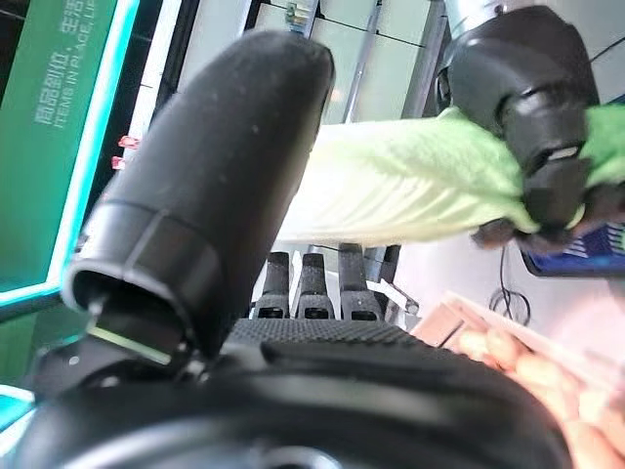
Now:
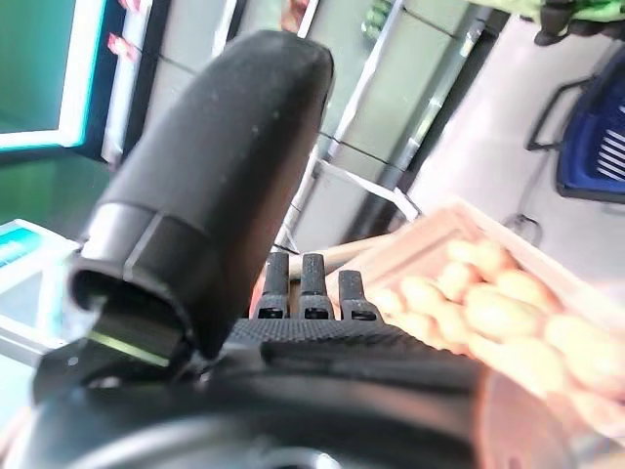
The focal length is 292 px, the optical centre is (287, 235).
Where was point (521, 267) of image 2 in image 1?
[534, 351]
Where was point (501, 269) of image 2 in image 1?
[517, 356]
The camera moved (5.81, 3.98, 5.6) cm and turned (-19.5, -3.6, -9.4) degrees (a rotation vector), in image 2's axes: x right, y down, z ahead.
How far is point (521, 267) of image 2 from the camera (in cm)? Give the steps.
Same point in image 1: (534, 351)
Lens distortion: small
Corrected for the turn = (534, 351) rotated by (19.5, 3.6, 9.4) degrees = (528, 287)
Parallax in y = 287 - 267 = 20 px
Pixels from centre = 287 - 235 = 52 px
Depth = (focal length * move down - pixels from centre * move ahead) / parallax = (292 * 3.98 - 52 * 5.6) / 20 = (1162.16 - 291.2) / 20 = 870.96 / 20 = 43.5 cm
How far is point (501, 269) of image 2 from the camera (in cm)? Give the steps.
Same point in image 1: (517, 356)
Lens distortion: small
Corrected for the turn = (517, 356) rotated by (19.5, 3.6, 9.4) degrees = (509, 288)
Parallax in y = 288 - 269 = 19 px
Pixels from centre = 288 - 235 = 53 px
Depth = (focal length * move down - pixels from centre * move ahead) / parallax = (292 * 3.98 - 53 * 5.6) / 19 = (1162.16 - 296.8) / 19 = 865.36 / 19 = 45.5 cm
